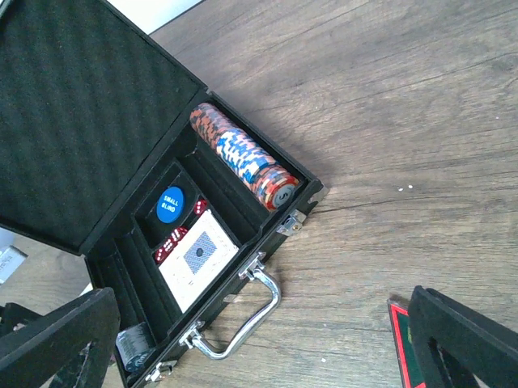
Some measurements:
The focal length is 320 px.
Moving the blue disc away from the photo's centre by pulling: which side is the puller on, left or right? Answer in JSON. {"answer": "left"}
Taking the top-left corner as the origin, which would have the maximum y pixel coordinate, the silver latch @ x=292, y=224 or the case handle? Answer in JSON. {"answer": "the case handle"}
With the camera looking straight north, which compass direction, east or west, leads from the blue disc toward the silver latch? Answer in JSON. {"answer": "east"}
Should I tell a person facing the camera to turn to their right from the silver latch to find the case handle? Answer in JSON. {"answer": "yes"}
